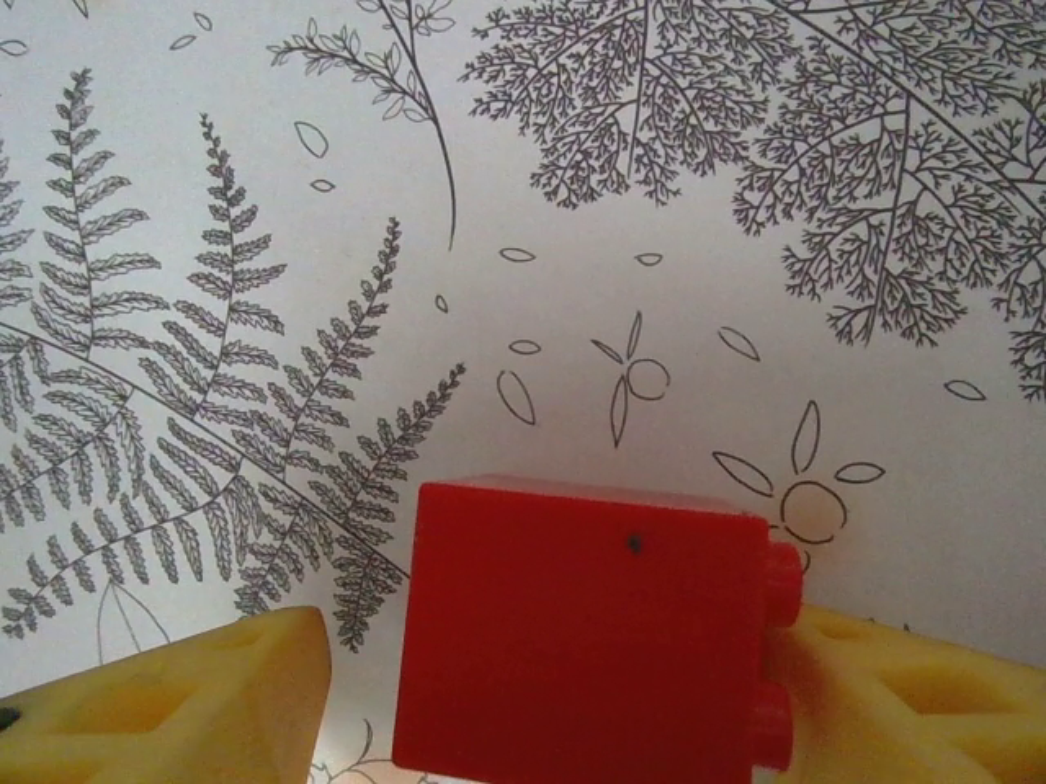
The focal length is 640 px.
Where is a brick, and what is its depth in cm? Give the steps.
Position in the image: (574, 636)
Edges: (406, 624), (761, 660)
Size in the image = sqrt((761 - 406)**2 + (660 - 624)**2) = 357 px
True size ~ 4.0 cm
Depth = focal length * true size / size in the image = 640 * 4.0 / 357 = 7.2 cm
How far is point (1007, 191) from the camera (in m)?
0.10
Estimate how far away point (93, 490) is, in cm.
11.3
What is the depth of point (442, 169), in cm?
10.9
